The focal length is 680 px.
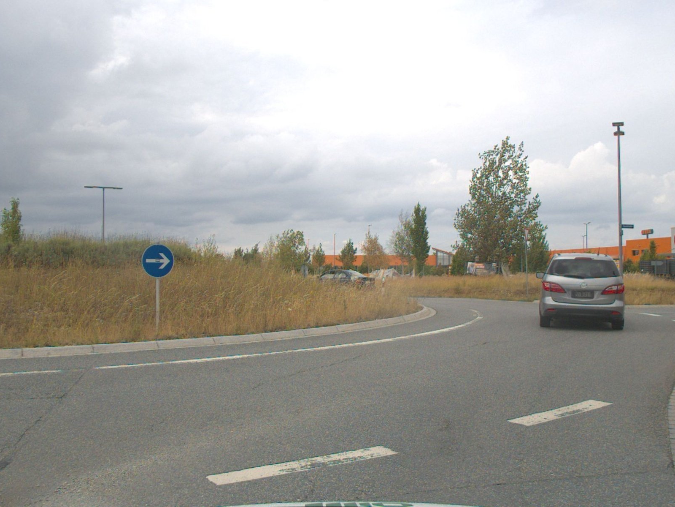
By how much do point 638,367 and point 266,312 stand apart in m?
6.90

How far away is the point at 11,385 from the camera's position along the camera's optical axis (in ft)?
25.4

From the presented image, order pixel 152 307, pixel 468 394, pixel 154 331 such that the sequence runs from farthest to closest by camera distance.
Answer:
pixel 152 307, pixel 154 331, pixel 468 394

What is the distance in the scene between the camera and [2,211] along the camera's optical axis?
19975 mm

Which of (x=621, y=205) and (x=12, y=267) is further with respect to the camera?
(x=621, y=205)

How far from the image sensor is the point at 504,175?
51.2m

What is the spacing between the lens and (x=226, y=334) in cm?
1207

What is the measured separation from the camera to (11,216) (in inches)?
782

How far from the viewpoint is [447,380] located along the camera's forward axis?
8227 millimetres

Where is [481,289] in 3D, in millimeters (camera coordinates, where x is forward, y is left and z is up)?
(39601, -8336, -1965)

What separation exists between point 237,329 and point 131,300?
3.16 meters

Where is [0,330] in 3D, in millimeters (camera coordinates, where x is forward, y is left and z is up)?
(12018, 6003, -1299)

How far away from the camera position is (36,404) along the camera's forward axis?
22.3 ft

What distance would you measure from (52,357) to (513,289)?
3263 cm

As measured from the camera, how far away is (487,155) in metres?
52.7

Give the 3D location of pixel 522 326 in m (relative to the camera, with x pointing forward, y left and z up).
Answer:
(15.07, -4.06, -1.53)

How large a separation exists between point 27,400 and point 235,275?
1236 centimetres

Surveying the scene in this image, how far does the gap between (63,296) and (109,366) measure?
5630mm

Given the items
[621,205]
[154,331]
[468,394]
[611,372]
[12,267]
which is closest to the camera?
[468,394]

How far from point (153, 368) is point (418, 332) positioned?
237 inches

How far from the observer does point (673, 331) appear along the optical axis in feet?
46.9

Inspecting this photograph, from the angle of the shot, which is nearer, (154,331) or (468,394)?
(468,394)

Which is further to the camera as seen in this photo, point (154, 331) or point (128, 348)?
point (154, 331)
